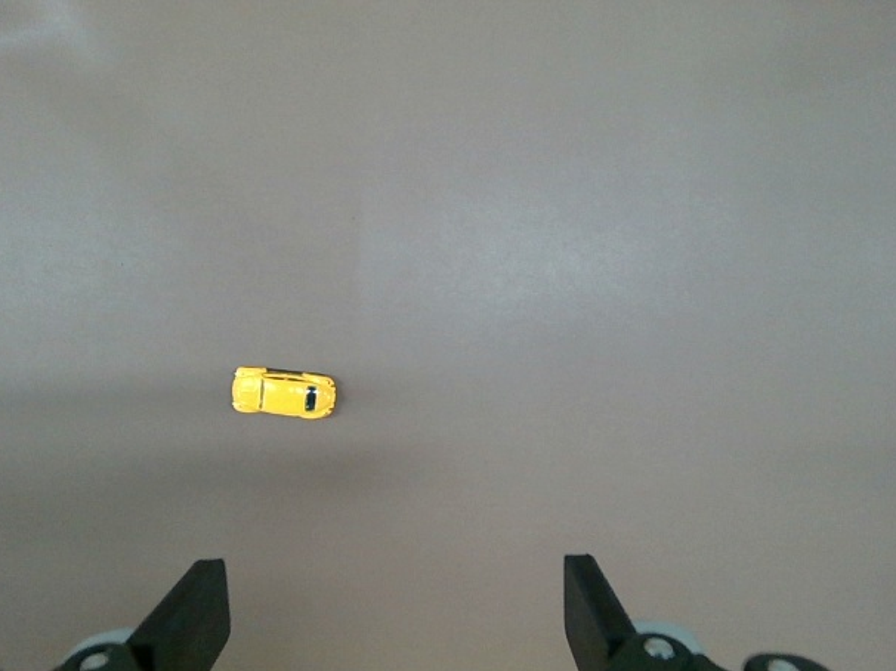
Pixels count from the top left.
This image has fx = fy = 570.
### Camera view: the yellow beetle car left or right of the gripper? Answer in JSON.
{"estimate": "left"}

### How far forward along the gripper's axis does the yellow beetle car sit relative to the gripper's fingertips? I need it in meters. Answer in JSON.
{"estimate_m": 0.408}

